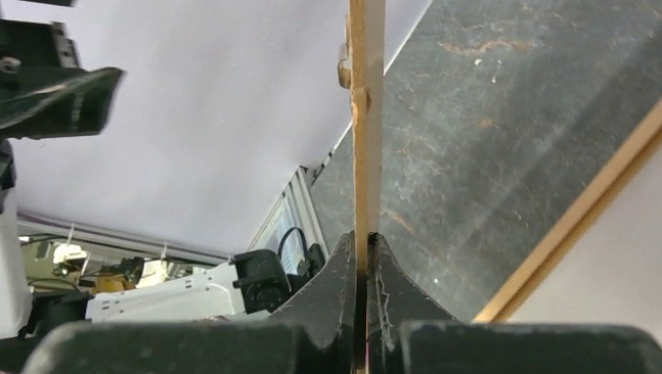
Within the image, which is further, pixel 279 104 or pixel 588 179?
pixel 279 104

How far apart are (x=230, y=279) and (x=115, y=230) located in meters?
0.434

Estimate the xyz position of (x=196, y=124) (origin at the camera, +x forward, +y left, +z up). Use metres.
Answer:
(0.836, 0.244, 0.116)

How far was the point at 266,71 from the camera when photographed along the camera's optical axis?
2.628 ft

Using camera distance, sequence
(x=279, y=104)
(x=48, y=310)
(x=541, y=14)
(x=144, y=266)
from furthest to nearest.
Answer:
(x=144, y=266) → (x=279, y=104) → (x=48, y=310) → (x=541, y=14)

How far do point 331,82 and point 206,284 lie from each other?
435 mm

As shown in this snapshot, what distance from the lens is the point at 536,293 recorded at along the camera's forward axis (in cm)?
40.7

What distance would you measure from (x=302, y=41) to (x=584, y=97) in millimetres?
497

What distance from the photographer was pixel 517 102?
49.2 cm

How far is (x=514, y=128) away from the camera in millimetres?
485

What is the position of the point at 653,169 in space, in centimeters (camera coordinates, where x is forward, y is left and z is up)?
(34.6, -27.0, 1.5)

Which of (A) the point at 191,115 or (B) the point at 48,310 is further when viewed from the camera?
(A) the point at 191,115

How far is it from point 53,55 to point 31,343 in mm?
350

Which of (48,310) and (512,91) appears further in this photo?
(48,310)

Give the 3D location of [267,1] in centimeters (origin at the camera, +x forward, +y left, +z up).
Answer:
(72.7, 10.1, 30.0)

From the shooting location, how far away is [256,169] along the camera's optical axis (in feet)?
3.038

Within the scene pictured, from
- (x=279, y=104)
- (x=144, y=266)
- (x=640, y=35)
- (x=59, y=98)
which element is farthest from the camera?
(x=144, y=266)

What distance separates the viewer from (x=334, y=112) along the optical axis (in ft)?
2.906

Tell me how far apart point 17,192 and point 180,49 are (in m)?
0.407

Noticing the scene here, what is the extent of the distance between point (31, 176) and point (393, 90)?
2.153 feet

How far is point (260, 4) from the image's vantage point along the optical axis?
728mm

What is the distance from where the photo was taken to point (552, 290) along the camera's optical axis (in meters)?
0.394

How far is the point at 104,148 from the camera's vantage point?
824mm
